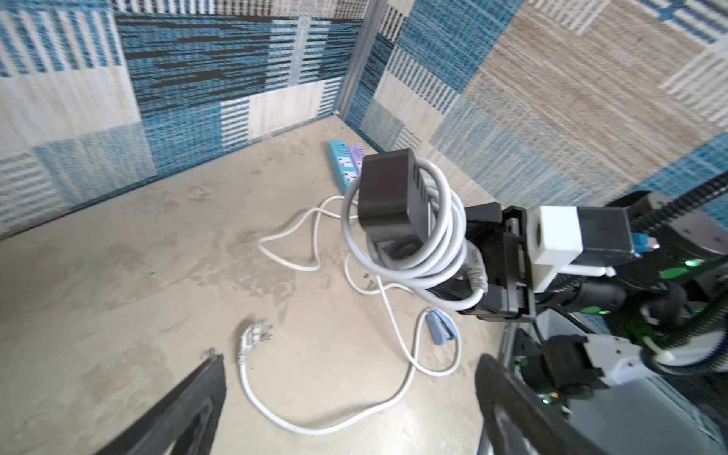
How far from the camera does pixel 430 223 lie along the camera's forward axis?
170 millimetres

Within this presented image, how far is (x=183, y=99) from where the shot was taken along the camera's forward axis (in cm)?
42.6

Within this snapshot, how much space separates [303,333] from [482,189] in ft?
1.932

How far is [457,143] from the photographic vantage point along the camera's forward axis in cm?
68.9

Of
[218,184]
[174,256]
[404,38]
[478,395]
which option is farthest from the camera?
[404,38]

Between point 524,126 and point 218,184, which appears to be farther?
point 524,126

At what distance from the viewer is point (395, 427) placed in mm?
390

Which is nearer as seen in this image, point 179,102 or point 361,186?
point 361,186

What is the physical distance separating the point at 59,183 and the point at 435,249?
506 mm

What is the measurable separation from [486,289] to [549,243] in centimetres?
6.3

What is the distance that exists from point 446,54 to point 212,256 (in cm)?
65.4

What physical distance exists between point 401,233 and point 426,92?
643 mm

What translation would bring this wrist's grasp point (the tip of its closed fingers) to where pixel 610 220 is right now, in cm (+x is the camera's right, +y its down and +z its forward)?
(16.9, -5.1, 7.1)

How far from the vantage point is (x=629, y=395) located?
60.1 centimetres

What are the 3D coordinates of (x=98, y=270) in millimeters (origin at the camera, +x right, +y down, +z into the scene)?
(-360, 67, 361)

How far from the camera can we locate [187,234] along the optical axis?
1.424 ft

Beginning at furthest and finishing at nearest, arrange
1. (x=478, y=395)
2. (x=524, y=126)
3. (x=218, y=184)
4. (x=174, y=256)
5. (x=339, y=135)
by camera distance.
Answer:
(x=339, y=135) > (x=524, y=126) > (x=218, y=184) > (x=174, y=256) > (x=478, y=395)

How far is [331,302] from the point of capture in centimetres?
46.2

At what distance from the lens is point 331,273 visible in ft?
1.617

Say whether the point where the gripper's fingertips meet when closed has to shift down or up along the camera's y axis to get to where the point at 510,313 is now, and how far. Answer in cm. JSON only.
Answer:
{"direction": "down", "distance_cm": 2.4}

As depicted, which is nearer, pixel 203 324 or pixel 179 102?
pixel 203 324

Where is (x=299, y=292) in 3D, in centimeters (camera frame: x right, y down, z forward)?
(-9.4, 11.8, 45.0)

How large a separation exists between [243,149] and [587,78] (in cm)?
71.9

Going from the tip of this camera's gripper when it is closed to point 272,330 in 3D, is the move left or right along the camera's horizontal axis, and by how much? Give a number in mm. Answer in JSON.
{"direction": "left", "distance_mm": 125}

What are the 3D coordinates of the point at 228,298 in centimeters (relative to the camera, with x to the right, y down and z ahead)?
(-19.6, 11.5, 40.2)

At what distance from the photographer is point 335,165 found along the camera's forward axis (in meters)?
0.650

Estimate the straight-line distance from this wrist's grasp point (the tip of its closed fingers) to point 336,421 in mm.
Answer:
351
